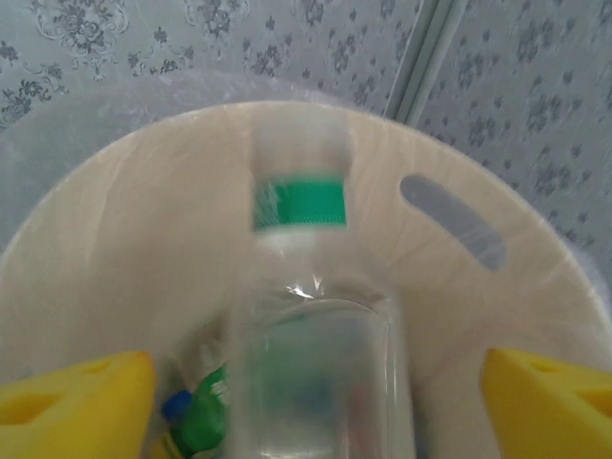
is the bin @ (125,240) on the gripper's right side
No
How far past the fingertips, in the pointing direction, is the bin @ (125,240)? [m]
0.123
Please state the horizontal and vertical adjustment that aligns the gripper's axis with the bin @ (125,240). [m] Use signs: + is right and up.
[-0.110, -0.027]
